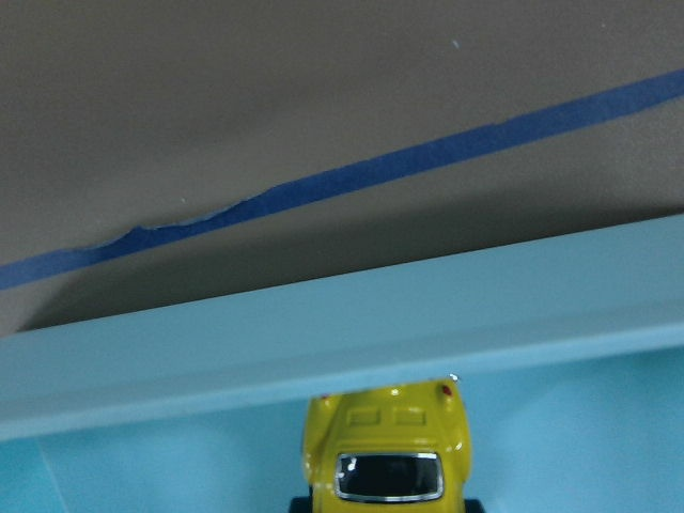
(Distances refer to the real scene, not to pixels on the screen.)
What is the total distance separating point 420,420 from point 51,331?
15.7cm

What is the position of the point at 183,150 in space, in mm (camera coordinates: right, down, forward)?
(-61, -40, 190)

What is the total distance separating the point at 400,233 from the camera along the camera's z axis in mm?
188

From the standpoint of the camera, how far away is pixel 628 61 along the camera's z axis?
16.5cm

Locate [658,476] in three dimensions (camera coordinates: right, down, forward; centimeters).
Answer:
(12.8, 9.0, 19.8)

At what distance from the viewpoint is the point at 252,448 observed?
21.5cm

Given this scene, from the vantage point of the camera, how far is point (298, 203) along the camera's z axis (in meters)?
0.190

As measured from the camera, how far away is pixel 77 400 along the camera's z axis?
127 mm

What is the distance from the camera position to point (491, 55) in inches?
6.68

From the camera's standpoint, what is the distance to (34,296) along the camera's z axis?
0.702 feet

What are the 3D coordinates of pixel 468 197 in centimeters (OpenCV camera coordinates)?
(4.7, -2.1, 18.2)

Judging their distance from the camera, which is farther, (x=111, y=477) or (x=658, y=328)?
(x=111, y=477)

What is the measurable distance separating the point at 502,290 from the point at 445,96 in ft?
0.250

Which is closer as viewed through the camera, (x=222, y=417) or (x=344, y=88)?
(x=344, y=88)

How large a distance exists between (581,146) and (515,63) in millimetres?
37

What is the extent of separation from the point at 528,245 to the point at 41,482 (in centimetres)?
23.5

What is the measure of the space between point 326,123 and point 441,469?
0.122m

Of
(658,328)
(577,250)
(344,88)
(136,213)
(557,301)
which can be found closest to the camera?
(658,328)

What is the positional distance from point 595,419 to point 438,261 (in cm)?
9.3

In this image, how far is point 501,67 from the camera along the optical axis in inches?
6.71

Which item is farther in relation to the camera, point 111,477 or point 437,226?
point 111,477

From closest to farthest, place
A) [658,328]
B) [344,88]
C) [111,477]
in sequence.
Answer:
[658,328], [344,88], [111,477]

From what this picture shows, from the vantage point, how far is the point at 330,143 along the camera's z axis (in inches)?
7.21
